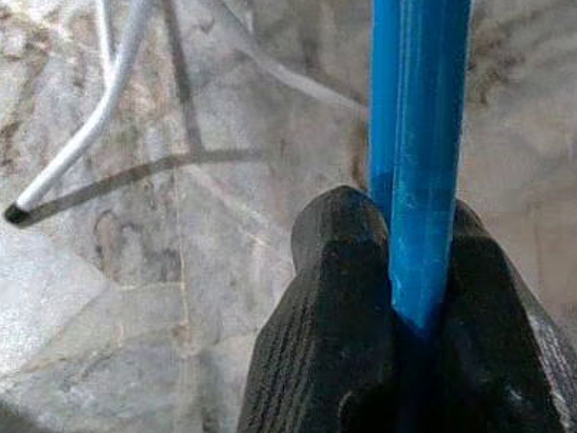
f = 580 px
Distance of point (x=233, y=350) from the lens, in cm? Point (x=233, y=350) sits about 82.7 centimetres away.
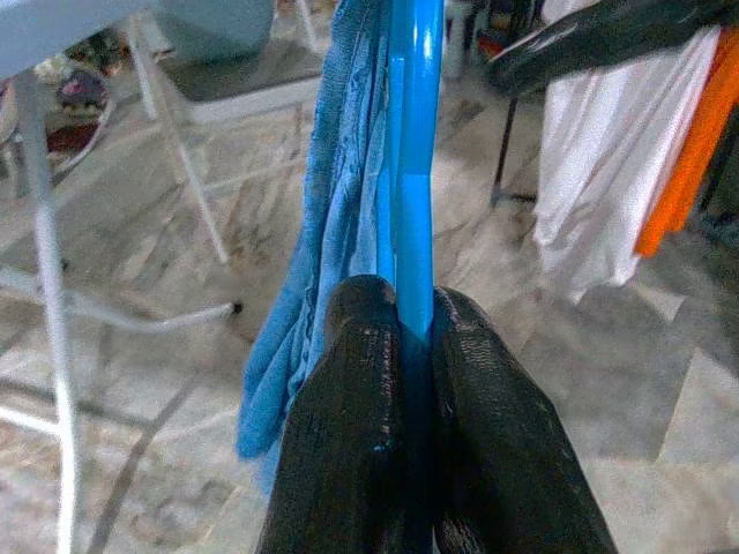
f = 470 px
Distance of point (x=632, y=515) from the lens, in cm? Point (x=632, y=515) sits about 78.3 centimetres away.
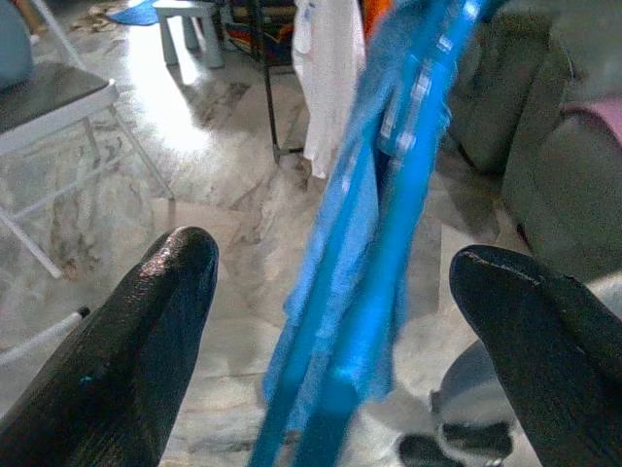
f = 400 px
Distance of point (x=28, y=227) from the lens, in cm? Point (x=28, y=227) sits about 123.8 centimetres away.
